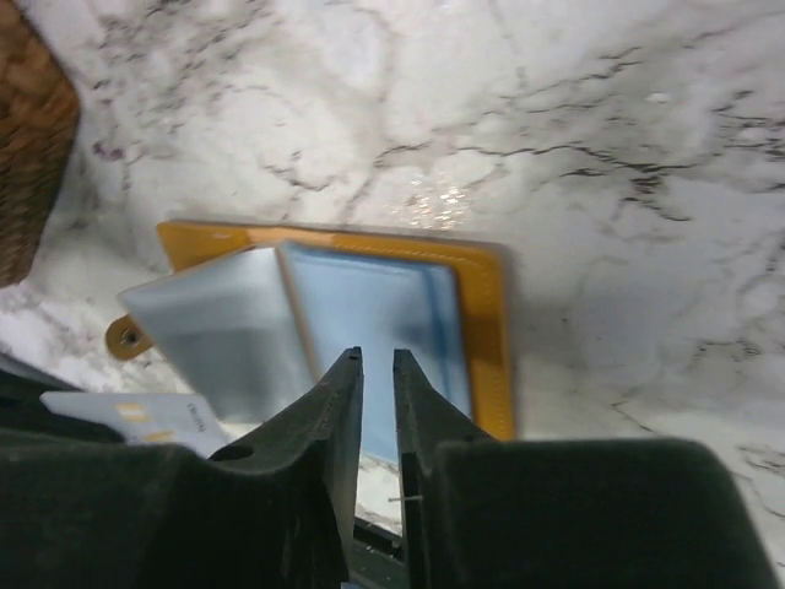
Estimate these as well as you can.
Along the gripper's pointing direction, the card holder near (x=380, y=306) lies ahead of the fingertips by 17 mm.
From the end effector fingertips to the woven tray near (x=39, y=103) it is 183 mm.
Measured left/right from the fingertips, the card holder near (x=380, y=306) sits 1 mm right.
